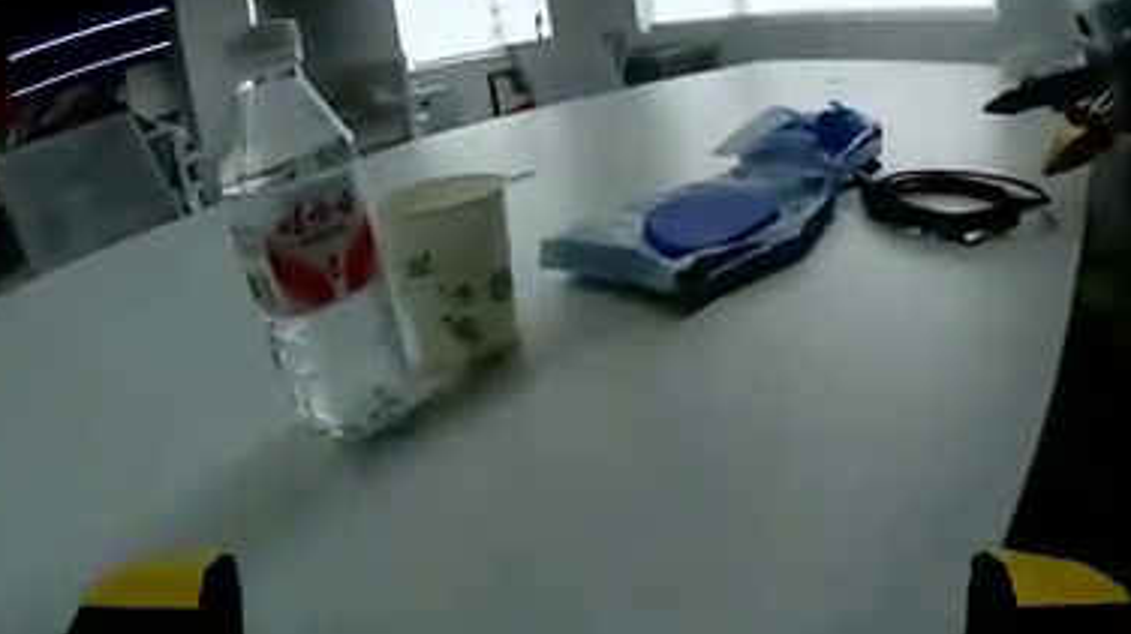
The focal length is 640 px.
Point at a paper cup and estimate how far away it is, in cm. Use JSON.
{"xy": [440, 226], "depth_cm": 27.5}
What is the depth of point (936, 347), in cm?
26.9
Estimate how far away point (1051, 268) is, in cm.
32.2
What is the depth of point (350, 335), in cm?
24.4
